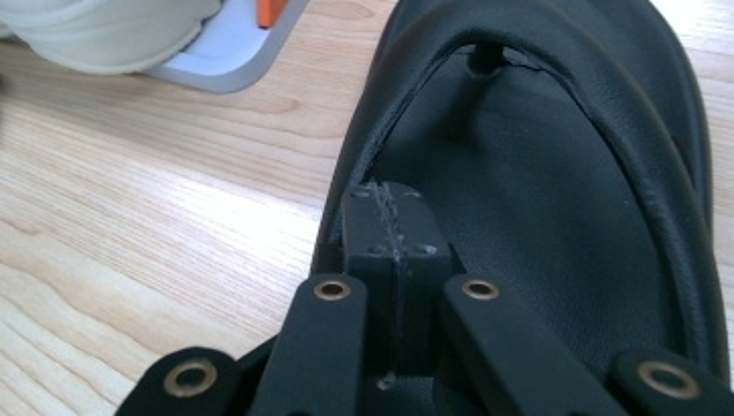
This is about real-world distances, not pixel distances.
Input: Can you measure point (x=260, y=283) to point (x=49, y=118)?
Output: 0.149 m
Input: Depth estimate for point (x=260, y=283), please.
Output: 0.163 m
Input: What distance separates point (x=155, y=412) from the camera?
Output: 0.050 m
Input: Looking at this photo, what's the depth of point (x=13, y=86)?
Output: 0.225 m
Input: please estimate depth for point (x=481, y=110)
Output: 0.160 m
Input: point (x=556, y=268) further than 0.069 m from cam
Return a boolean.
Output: True
